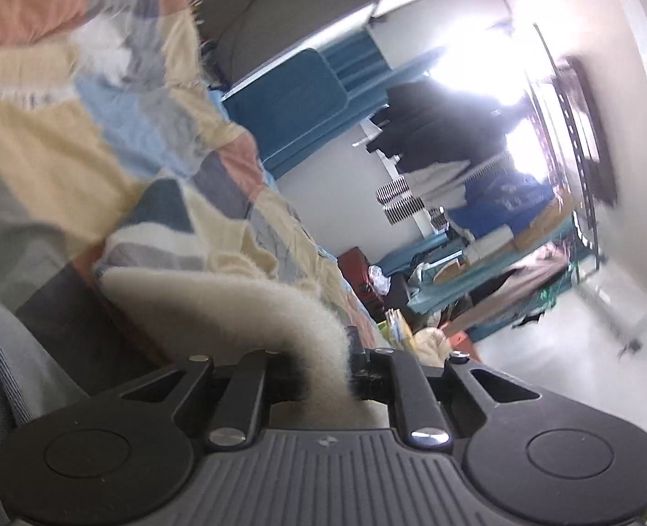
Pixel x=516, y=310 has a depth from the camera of 196 cm.
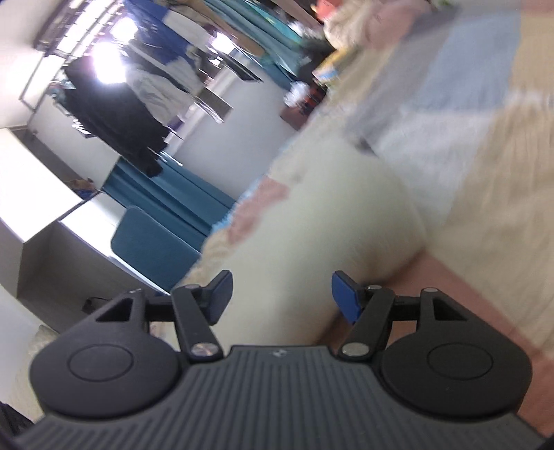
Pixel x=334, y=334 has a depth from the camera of 20 cm.
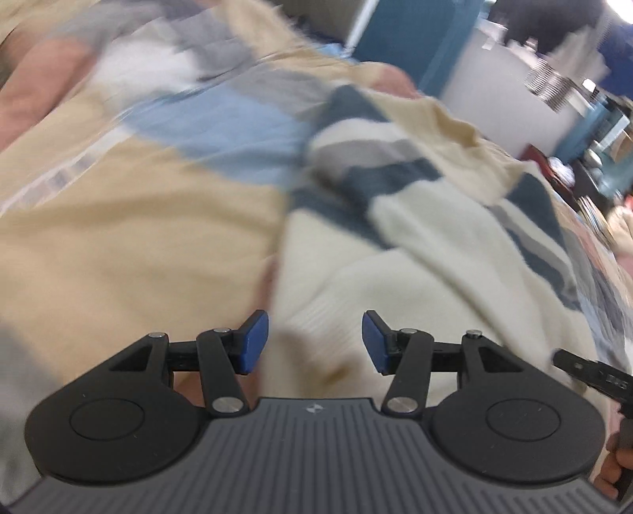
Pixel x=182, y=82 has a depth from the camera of 34 cm.
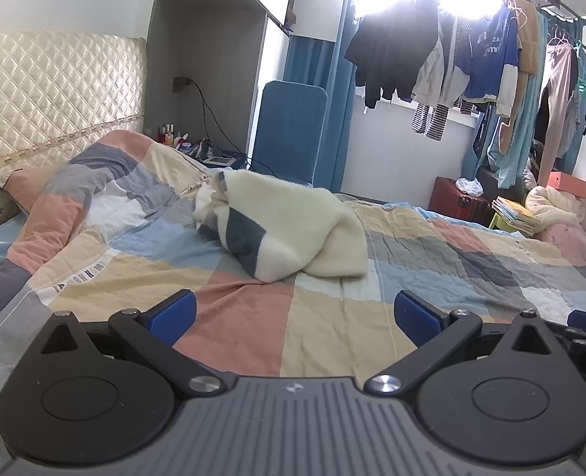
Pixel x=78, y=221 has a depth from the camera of 56 cm.
